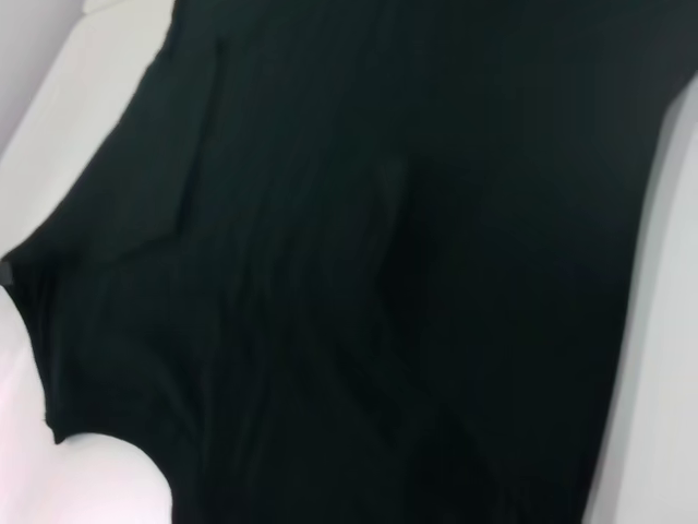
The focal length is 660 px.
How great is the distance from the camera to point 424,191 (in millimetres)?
316

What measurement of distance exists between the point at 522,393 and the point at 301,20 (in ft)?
1.062

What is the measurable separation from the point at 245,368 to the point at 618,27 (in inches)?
9.40

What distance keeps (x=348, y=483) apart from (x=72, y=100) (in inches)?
23.35

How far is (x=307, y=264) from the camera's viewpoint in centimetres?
35.1

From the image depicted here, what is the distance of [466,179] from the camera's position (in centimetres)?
30.3

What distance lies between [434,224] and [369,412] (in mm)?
90

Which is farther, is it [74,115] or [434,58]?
[74,115]

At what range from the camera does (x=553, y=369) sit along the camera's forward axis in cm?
24.1

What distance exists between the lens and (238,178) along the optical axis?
43.1cm

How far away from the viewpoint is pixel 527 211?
0.904ft

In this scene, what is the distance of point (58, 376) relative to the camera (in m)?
0.471

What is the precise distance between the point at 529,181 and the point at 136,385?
0.264 m

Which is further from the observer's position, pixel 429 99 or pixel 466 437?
pixel 429 99

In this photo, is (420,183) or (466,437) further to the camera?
(420,183)

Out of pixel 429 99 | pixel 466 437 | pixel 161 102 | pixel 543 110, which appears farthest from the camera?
pixel 161 102

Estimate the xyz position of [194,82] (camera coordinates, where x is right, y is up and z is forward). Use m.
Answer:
(-0.128, 0.144, 0.529)

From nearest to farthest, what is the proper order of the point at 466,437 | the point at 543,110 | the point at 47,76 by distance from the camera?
the point at 466,437 → the point at 543,110 → the point at 47,76

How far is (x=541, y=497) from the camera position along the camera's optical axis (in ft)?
0.744

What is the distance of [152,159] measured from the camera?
1.707ft

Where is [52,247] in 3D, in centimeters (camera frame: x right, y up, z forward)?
(-25.3, 1.4, 55.9)

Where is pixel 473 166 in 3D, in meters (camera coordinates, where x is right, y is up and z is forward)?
(0.054, 0.045, 0.304)

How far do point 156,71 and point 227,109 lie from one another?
149 millimetres
